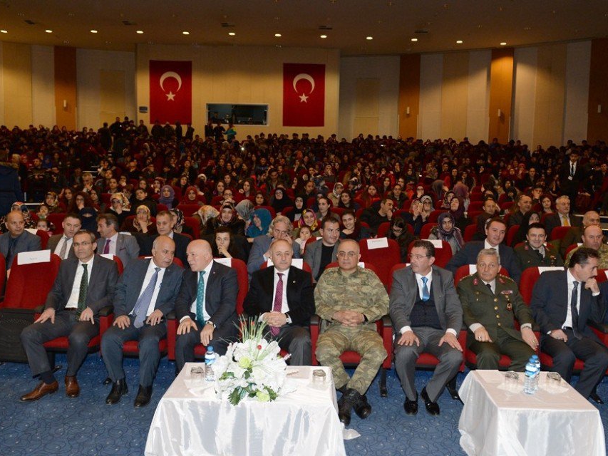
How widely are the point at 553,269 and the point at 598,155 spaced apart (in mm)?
11677

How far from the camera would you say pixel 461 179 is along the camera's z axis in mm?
13319

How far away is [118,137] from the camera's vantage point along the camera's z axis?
18.8m

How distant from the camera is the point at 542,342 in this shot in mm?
4417

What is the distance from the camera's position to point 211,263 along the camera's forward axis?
15.7 feet

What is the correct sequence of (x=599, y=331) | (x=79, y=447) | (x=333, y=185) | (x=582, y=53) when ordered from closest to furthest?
1. (x=79, y=447)
2. (x=599, y=331)
3. (x=333, y=185)
4. (x=582, y=53)

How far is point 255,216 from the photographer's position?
767 centimetres

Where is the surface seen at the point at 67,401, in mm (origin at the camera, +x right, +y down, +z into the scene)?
(-1730, 1269, 4282)

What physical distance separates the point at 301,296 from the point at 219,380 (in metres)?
1.60

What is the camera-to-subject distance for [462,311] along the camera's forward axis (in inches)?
176

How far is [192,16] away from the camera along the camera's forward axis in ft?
52.2

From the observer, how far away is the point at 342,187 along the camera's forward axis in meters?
10.7

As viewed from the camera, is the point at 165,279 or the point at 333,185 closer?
the point at 165,279

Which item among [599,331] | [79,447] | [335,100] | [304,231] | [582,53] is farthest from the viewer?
[335,100]

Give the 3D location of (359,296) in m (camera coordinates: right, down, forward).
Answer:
(0.43, 0.53, 4.52)

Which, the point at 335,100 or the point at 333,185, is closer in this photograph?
the point at 333,185

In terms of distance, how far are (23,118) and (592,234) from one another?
70.6 feet

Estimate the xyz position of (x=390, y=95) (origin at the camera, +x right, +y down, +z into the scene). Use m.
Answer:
(3.48, -5.29, 23.46)

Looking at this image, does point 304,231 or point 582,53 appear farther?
point 582,53

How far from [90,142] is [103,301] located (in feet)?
49.6

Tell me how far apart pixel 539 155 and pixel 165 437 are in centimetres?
1504

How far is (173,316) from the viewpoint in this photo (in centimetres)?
442

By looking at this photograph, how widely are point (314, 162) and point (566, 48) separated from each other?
9331mm
